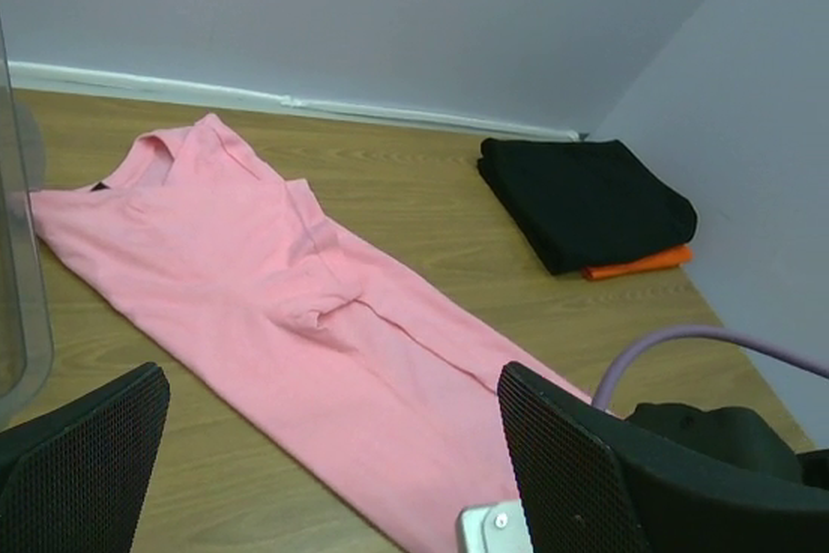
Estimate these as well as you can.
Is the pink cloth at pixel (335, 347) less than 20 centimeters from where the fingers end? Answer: no
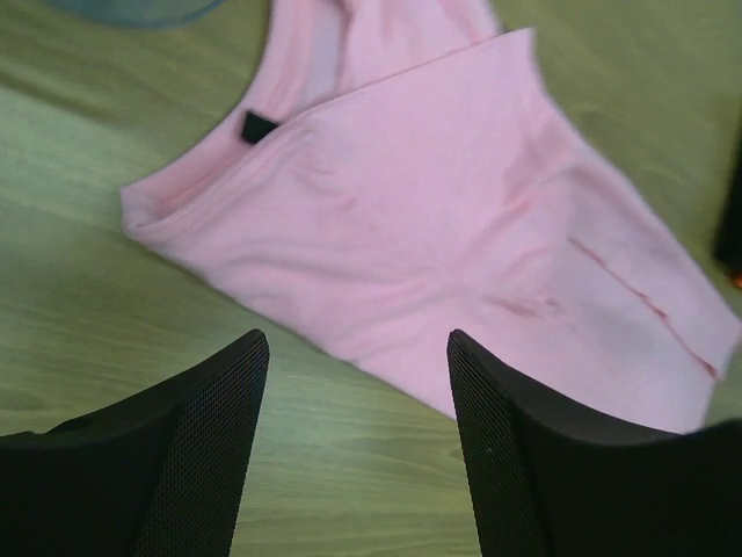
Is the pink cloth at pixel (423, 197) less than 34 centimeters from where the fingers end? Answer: yes
